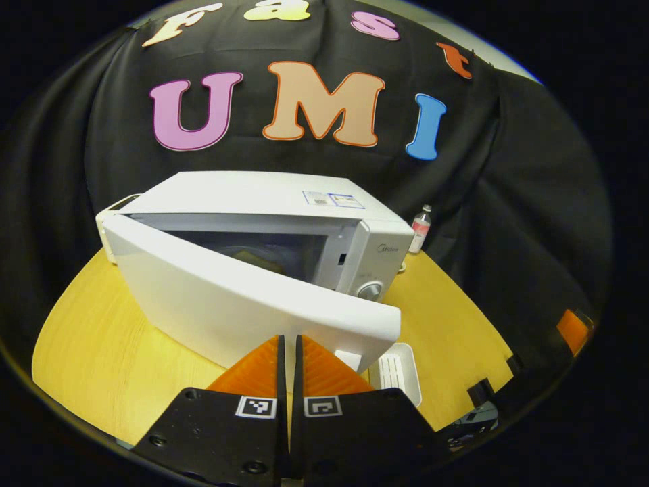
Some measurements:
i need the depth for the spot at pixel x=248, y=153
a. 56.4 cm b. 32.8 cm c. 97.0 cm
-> a
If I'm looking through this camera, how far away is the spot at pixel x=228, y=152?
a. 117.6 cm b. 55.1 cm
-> b
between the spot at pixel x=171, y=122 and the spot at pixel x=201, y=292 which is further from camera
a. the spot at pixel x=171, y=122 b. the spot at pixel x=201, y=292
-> a
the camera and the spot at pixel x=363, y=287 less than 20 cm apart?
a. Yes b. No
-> b
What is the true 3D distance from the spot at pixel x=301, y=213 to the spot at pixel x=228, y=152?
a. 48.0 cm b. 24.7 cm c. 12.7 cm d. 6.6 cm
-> a
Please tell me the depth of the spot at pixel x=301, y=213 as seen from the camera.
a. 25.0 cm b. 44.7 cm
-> a
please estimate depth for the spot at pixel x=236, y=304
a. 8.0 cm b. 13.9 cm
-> b
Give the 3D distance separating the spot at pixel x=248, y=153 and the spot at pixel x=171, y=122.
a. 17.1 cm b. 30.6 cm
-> b
